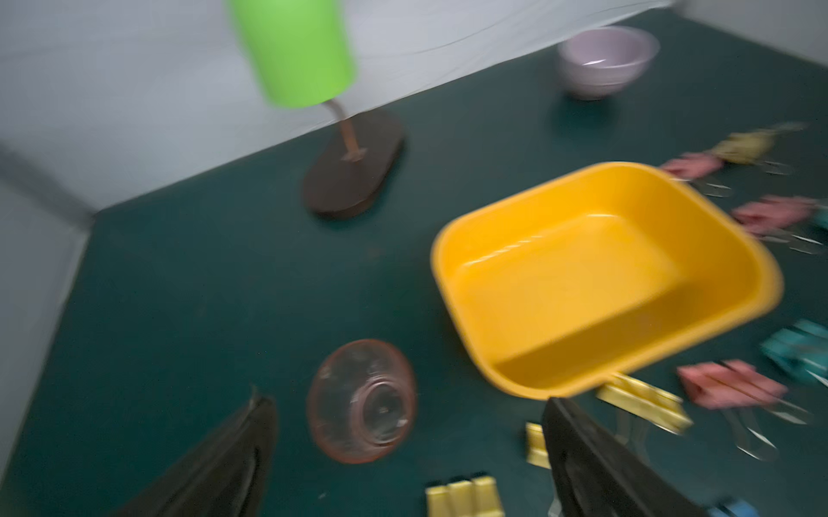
Operator check: the pink clip at 729,384 left or right of TCP?
=> right
What distance is the pink clip at 729,384 from the camera at?
=> 0.226 metres
